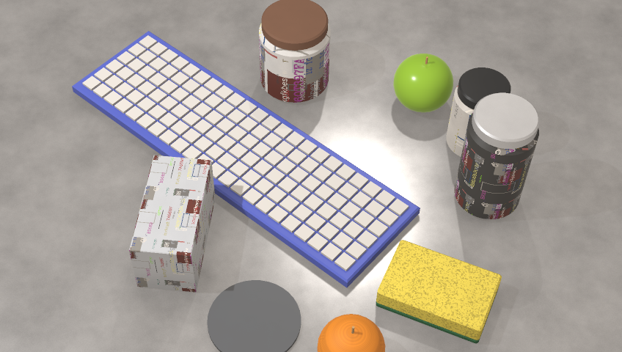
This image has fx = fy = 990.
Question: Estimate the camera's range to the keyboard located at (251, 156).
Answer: approximately 114.4 cm

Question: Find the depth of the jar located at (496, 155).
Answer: approximately 102.1 cm

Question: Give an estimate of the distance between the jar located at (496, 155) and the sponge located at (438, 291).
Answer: approximately 15.2 cm

